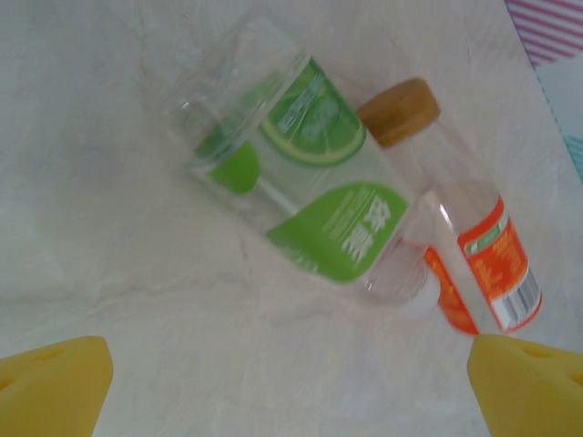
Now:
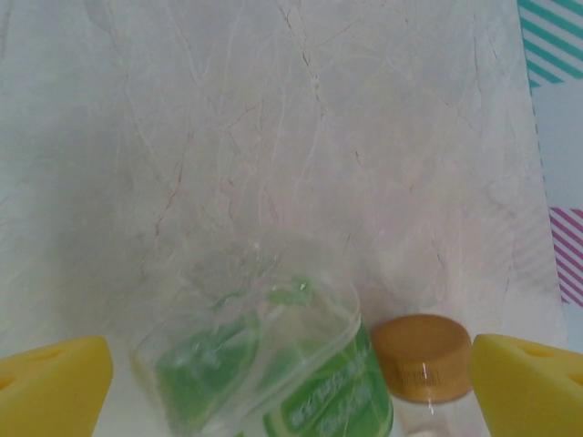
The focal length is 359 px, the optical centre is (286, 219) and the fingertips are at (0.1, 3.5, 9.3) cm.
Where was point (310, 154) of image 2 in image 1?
out of view
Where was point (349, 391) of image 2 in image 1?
[318, 105]
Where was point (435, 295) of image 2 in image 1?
[401, 78]
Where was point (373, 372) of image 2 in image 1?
[334, 92]
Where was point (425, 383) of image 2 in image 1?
[397, 124]
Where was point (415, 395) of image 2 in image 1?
[393, 138]
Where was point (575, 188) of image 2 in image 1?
out of view
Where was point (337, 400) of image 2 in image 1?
[311, 112]
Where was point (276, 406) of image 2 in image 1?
[264, 119]
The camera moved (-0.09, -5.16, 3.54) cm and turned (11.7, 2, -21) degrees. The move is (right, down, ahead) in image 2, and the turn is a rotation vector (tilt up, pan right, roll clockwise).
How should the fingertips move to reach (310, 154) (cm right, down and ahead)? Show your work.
Same point in image 1: out of view, so can't triangulate
Depth ≈ 14.1 cm
Right of the camera = (x - centre x) * depth / focal length = (310 - 286) * 14.1 / 359 = 0.9 cm
Down from the camera = (y - centre y) * depth / focal length = (154 - 219) * 14.1 / 359 = -2.6 cm
Offset = (right, down, depth) - fingertips = (0.9, -2.6, 14.1) - (0.1, 3.5, 9.3) = (0.8, -6.1, 4.8) cm
If I closed now, would that point be between the fingertips? no
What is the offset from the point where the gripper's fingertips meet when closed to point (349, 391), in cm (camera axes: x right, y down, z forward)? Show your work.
Same point in image 1: (318, 105)
Lens distortion: small
Without the rotation = (318, 105) rotated by (-11.7, -2, 21) degrees = (329, 196)
Parallax in y = 196 - 391 = -195 px
Pixels from centre = 196 - 219 = -23 px
Depth = (focal length * move down - pixels from centre * move ahead) / parallax = (359 * (-5.16) - (-23) * 3.54) / (-195) = (-1852.44 - (-81.42)) / (-195) = -1771.02 / (-195) = 9.1 cm
Right of the camera = (x - centre x) * depth / focal length = (349 - 286) * 9.1 / 359 = 1.6 cm
Down from the camera = (y - centre y) * depth / focal length = (391 - 219) * 9.1 / 359 = 4.4 cm
Offset = (right, down, depth) - fingertips = (1.6, 4.4, 9.1) - (0.1, 3.5, 9.3) = (1.5, 0.9, -0.2) cm
If I closed now, would that point be between the fingertips? yes
